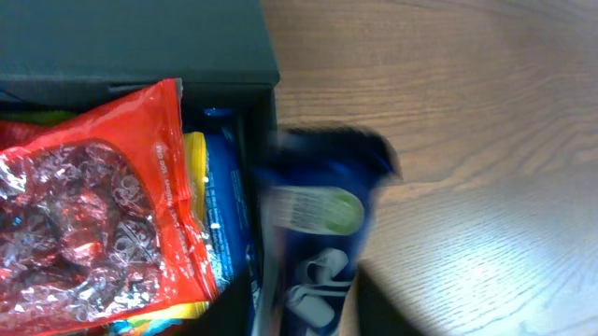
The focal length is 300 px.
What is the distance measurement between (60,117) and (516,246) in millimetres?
458

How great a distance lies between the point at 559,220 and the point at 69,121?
529 millimetres

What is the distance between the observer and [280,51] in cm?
24.5

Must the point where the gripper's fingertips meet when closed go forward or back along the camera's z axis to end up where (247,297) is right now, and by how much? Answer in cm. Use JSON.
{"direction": "back", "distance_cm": 2.6}

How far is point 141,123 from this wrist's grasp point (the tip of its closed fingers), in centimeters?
9.4

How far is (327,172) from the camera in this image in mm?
78

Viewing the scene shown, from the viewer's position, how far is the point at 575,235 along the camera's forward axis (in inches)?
16.42

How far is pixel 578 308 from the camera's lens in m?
0.423

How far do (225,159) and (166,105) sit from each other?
60 mm

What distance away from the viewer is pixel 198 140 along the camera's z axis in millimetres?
176

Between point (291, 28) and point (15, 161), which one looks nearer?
point (15, 161)

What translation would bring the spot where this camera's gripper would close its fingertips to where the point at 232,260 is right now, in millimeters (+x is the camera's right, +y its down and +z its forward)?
(-42, 23, 90)

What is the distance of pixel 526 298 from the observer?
0.377 metres

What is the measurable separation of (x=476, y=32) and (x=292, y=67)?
22.8 centimetres

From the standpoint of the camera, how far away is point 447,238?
0.321 m

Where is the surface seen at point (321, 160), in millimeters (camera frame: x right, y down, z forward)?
(5, -2, 80)

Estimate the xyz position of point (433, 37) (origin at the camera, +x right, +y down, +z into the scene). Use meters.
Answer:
(0.135, -0.134, 0.309)

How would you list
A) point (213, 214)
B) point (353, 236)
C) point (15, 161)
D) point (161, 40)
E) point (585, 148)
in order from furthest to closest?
point (585, 148)
point (213, 214)
point (161, 40)
point (15, 161)
point (353, 236)

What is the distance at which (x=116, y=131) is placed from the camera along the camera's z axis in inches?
5.04

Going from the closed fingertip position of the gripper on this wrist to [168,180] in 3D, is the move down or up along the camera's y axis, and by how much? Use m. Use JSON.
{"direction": "up", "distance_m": 0.028}

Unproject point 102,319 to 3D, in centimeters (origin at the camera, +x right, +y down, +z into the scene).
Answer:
(-8.7, 6.6, 13.1)

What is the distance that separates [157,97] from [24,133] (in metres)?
0.059

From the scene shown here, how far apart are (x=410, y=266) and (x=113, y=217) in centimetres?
26.8

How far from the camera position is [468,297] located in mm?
335

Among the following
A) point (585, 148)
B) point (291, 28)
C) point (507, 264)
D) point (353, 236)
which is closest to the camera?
point (353, 236)

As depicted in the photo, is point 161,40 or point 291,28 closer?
point 161,40

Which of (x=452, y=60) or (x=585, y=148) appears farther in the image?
(x=585, y=148)
